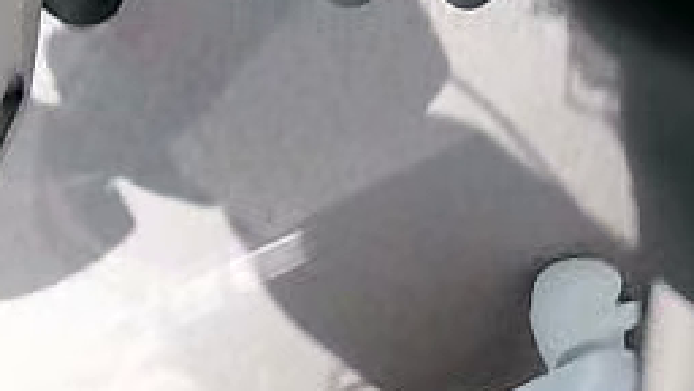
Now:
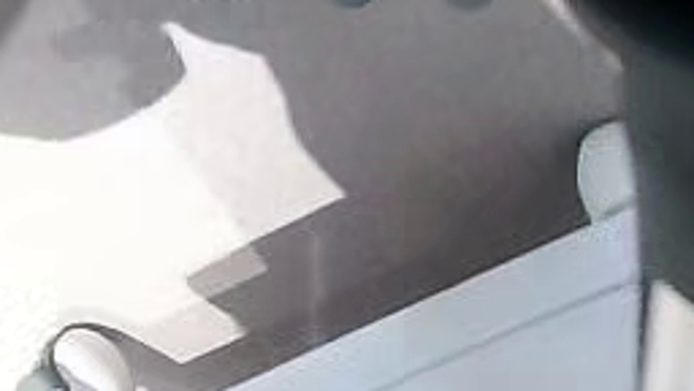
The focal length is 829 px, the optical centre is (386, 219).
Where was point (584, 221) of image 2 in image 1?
[541, 369]
